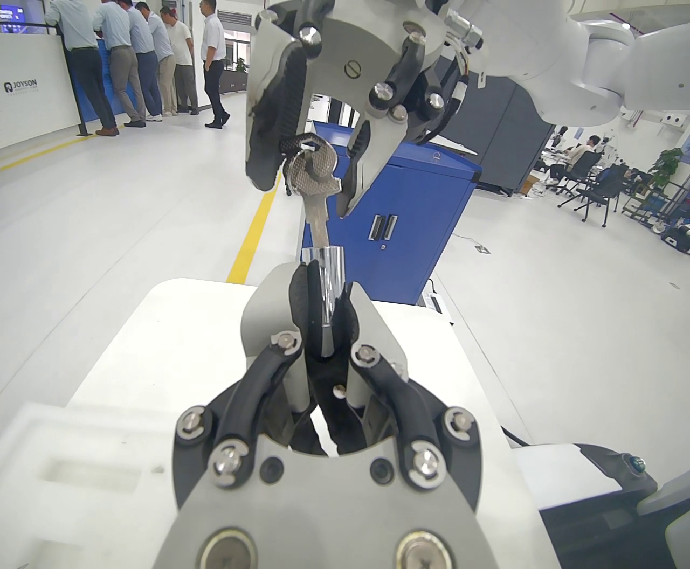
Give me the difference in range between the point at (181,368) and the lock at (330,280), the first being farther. 26.0 centimetres
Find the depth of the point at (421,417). 6.9 centimetres
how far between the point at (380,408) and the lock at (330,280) 5.4 centimetres
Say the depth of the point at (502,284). 194.1 centimetres
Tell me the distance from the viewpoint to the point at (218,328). 43.9 centimetres
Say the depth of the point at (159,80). 377.0 centimetres
